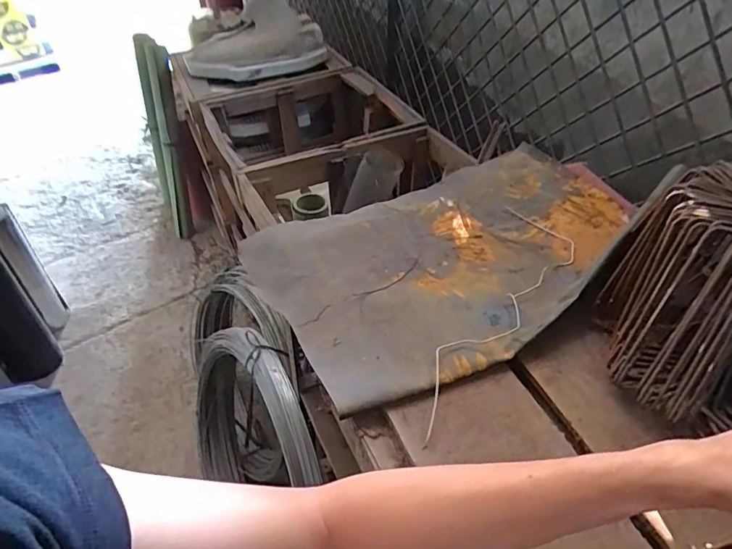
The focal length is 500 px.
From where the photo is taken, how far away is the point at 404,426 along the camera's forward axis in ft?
1.734

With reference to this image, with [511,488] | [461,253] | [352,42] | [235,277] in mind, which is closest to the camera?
[511,488]

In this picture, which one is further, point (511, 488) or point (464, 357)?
point (464, 357)

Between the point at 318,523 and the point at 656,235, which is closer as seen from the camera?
the point at 318,523

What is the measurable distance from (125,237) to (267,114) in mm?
1163

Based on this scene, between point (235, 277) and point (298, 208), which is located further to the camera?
point (235, 277)

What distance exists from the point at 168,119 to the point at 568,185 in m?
2.138

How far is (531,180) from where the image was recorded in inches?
35.03

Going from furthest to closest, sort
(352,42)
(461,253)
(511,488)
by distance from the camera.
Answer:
1. (352,42)
2. (461,253)
3. (511,488)

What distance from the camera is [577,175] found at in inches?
35.10

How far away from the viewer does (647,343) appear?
0.535 metres

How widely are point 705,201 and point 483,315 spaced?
0.274 metres

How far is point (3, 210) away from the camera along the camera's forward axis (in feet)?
5.951

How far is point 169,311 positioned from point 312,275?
5.364ft

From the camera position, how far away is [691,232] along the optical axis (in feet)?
1.644

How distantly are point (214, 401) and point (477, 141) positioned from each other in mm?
1066

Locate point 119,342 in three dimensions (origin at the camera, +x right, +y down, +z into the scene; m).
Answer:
(-0.986, 0.271, 2.001)

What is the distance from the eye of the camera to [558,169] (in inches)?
35.98

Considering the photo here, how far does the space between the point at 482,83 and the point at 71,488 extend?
4.737 ft

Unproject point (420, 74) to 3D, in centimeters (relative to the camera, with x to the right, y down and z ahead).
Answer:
(17.9, -65.4, 163.9)

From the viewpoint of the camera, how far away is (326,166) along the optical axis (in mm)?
1469

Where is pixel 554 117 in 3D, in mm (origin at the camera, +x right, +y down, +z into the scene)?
(463, -386, 1231)

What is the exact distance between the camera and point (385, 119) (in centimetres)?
187.3
